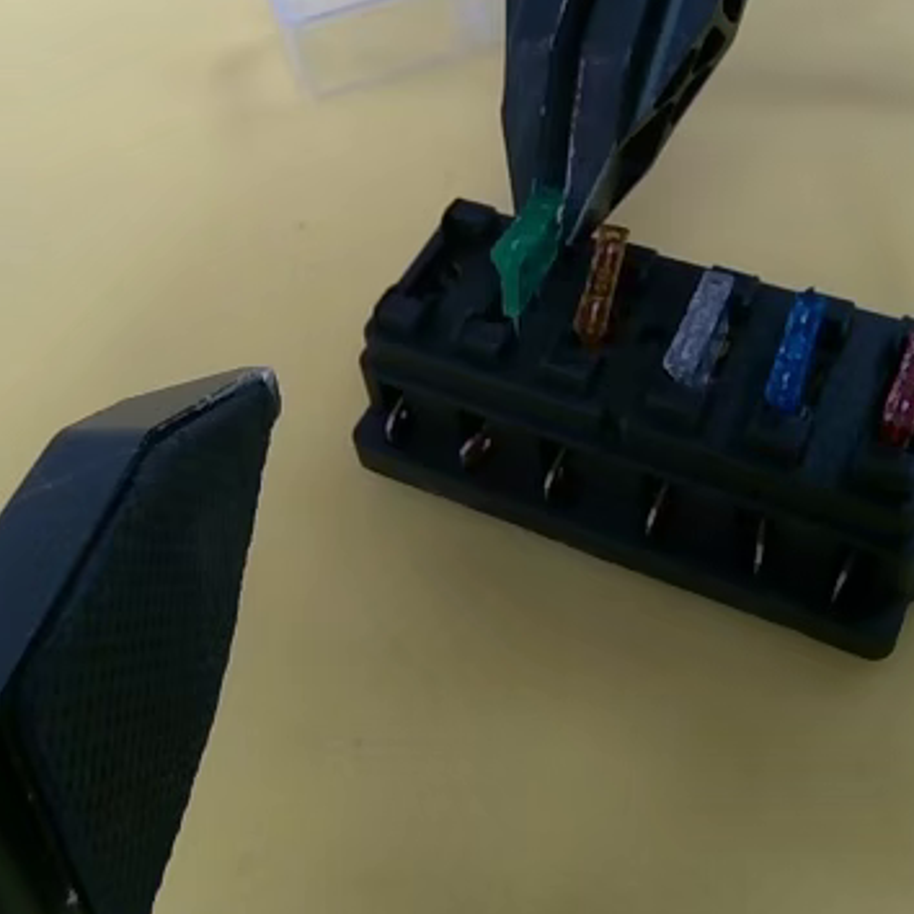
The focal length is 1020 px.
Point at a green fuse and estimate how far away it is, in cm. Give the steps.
Pixel: (522, 256)
Edge pixels: (502, 292), (559, 194)
Apparent size = √((559 - 502)² + (292 - 194)²) = 113 px
Real size ≈ 1.9 cm
Depth = focal length · real size / apparent size = 1020 · 1.9 / 113 = 17.2 cm
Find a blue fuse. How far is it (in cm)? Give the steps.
Pixel: (788, 380)
Edge pixels: (780, 412), (810, 292)
Apparent size = √((810 - 780)² + (412 - 292)²) = 124 px
Real size ≈ 1.9 cm
Depth = focal length · real size / apparent size = 1020 · 1.9 / 124 = 15.6 cm
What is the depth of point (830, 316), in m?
0.157
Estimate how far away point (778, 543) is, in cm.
15.5
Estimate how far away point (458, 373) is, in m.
0.166
